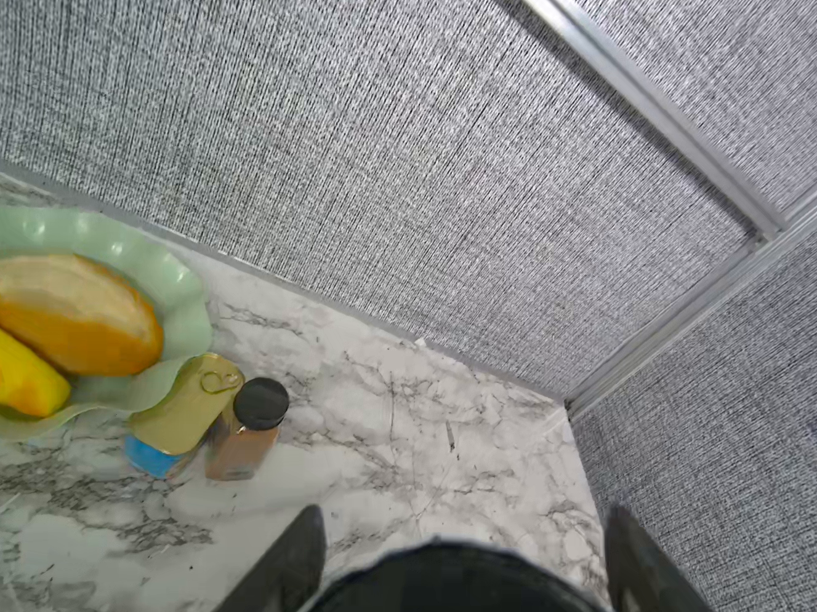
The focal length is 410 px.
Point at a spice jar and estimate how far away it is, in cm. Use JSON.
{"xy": [242, 435], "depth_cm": 34.6}
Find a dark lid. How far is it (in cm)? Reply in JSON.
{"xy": [263, 400], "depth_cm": 35.1}
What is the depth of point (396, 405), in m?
0.572
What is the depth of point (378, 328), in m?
0.653
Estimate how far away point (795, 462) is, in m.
0.542
